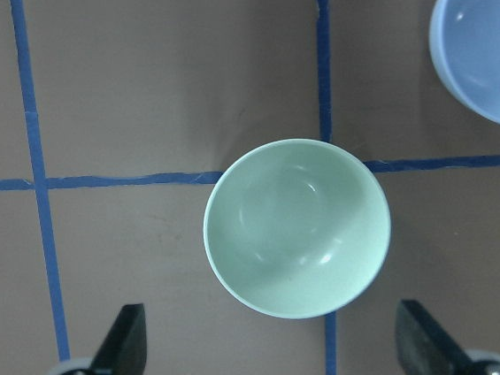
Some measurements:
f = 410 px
Give the depth of the green bowl near column 297, row 220 relative to the camera.
0.342 m
Looking at the picture, what's the actual width of the green bowl near column 297, row 220?
0.134 m
